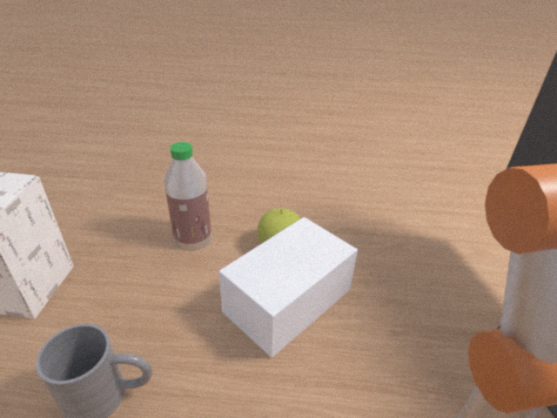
<question>How far is pixel 263,284 from where the picture was taken? (Unit: inches)</question>
<answer>18.9 in</answer>
<question>How far is pixel 548,329 from where the picture was taken? (Unit: inches)</question>
<answer>10.1 in</answer>
<question>How far is the box @ 286,283 from where the picture was taken? (Unit: inches)</question>
<answer>19.0 in</answer>
<question>How far is the mug @ 79,359 from where the picture was taken? (Unit: inches)</question>
<answer>17.7 in</answer>
